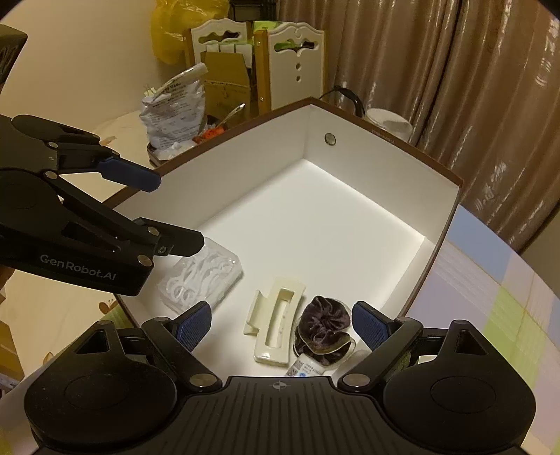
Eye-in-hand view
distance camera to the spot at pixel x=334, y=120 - 337mm
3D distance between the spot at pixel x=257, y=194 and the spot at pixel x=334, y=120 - 155mm
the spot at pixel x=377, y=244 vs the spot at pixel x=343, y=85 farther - the spot at pixel x=343, y=85
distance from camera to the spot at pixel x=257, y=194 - 373mm
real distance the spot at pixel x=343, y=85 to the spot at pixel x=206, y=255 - 1410mm
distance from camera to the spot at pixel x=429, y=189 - 289mm
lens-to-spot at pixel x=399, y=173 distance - 312mm
